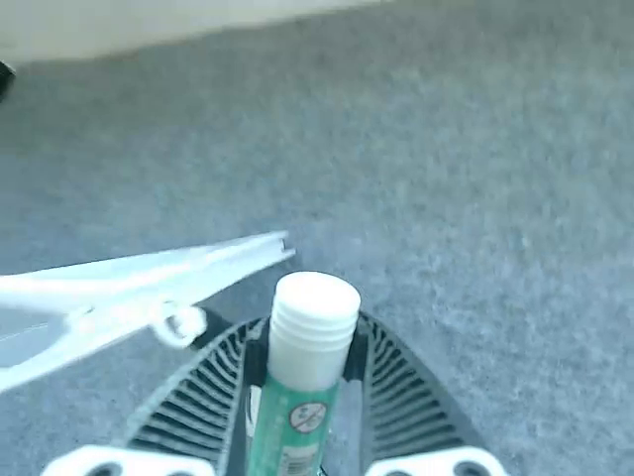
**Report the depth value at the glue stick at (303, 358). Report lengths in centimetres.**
11.5

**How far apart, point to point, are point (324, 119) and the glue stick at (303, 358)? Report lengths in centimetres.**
32.6

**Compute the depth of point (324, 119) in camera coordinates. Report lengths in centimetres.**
40.9

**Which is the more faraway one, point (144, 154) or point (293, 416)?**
point (144, 154)

